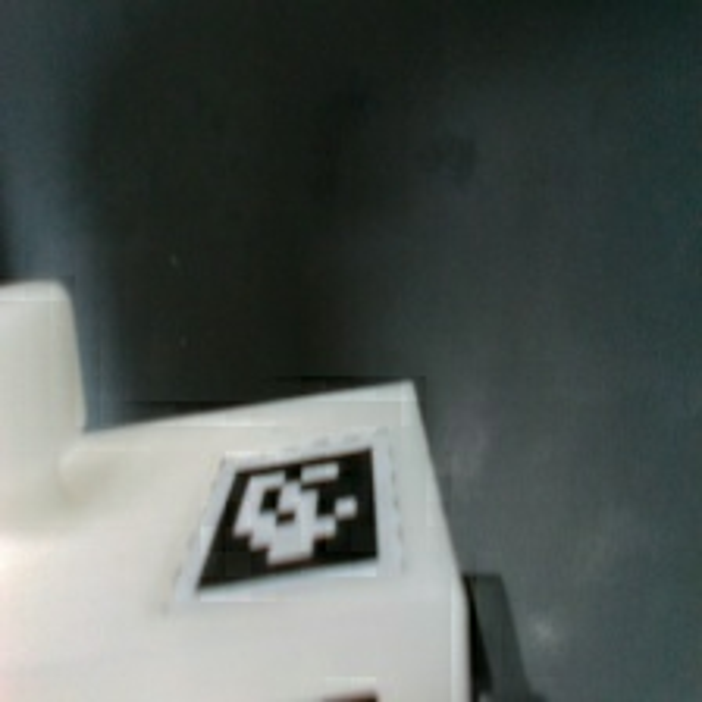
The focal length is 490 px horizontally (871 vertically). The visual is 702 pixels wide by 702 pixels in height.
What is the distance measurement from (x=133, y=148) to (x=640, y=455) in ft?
0.469

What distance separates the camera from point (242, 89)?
0.122 metres

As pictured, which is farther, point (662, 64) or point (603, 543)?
point (603, 543)

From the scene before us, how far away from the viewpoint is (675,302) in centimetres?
13.0

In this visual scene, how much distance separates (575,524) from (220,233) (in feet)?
0.356

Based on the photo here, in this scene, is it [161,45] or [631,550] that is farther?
[631,550]

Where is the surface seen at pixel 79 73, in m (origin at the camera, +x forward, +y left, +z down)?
(0.122, 0.068, -0.038)

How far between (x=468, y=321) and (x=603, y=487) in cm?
4.8

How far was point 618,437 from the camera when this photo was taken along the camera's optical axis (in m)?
0.137

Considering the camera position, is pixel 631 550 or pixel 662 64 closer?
pixel 662 64

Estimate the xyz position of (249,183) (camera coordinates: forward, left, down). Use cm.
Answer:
(12.6, 2.7, -2.3)

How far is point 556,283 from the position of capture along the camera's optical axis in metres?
0.130

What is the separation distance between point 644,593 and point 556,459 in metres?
0.038

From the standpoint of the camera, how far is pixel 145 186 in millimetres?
126

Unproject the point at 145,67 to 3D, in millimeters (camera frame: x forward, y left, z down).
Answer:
(121, 51, -38)

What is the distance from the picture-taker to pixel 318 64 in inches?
4.75

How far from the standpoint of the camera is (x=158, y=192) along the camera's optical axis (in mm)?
127

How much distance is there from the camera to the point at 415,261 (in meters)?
0.129

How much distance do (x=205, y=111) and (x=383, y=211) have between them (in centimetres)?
4.7

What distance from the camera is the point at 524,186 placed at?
0.412ft

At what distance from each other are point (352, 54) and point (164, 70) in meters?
0.046
